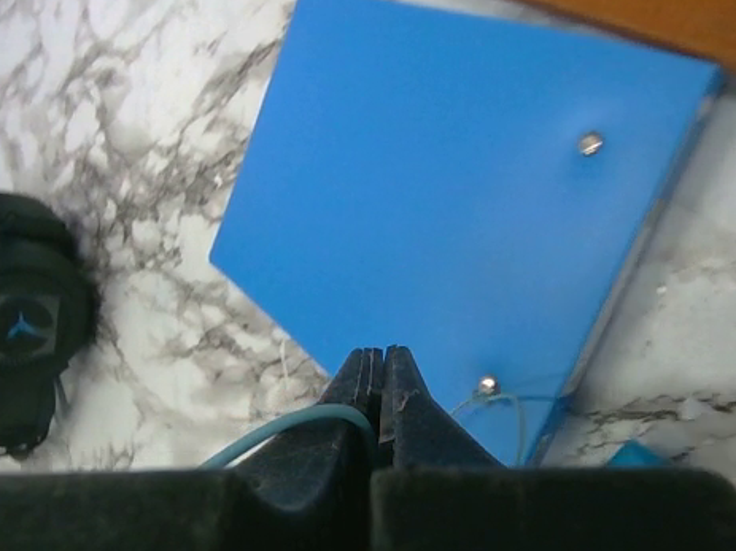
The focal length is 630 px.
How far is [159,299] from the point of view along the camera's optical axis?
40.4 cm

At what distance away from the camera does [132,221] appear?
435 mm

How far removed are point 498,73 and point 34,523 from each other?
0.723ft

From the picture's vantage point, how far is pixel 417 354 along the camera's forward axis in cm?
24.0

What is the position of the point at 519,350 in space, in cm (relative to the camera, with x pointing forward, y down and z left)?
(20.7, 2.5, -5.1)

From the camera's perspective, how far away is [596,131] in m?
0.194

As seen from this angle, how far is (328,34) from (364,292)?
0.437 ft

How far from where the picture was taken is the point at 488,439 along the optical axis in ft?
0.695

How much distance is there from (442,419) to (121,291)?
387 millimetres

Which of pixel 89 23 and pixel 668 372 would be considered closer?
pixel 668 372

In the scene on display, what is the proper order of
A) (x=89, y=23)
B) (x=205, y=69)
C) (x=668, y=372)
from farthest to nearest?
1. (x=89, y=23)
2. (x=205, y=69)
3. (x=668, y=372)

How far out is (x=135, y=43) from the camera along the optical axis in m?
0.456

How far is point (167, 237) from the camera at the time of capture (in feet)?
1.323

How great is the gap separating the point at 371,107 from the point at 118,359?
265 mm

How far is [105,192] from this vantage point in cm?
46.6

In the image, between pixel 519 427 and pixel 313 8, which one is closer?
pixel 519 427

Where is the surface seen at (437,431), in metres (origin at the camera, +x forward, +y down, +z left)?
(0.090, 0.023, -0.010)

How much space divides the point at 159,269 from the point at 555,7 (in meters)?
0.293

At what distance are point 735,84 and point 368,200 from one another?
0.146 m

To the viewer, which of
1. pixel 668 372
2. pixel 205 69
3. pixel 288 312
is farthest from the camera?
pixel 205 69

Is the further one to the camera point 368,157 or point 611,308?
point 368,157

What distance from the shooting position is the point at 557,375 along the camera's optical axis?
0.642ft

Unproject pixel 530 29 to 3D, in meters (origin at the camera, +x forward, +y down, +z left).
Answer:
(0.216, -0.087, -0.057)
